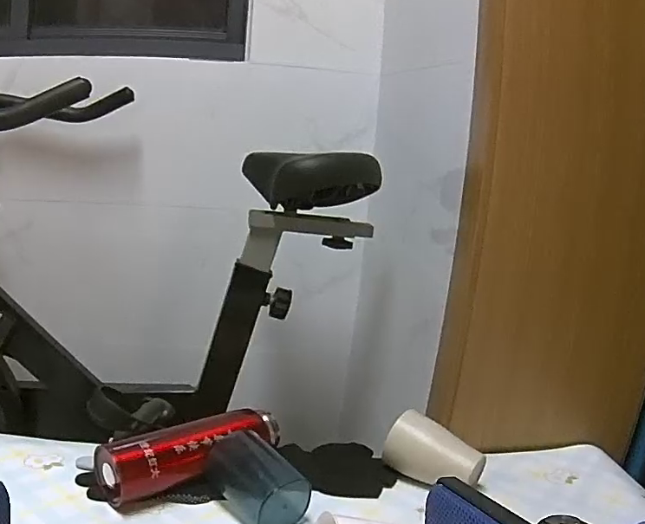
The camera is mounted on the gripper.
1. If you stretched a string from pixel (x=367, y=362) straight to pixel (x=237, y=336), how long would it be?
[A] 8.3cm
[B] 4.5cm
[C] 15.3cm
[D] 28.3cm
D
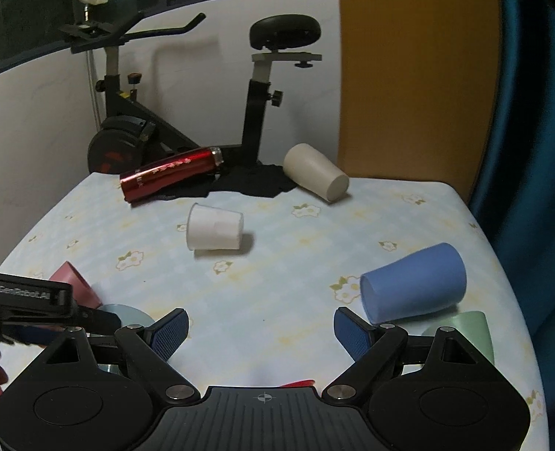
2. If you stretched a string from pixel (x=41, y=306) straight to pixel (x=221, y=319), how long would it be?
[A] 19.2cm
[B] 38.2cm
A
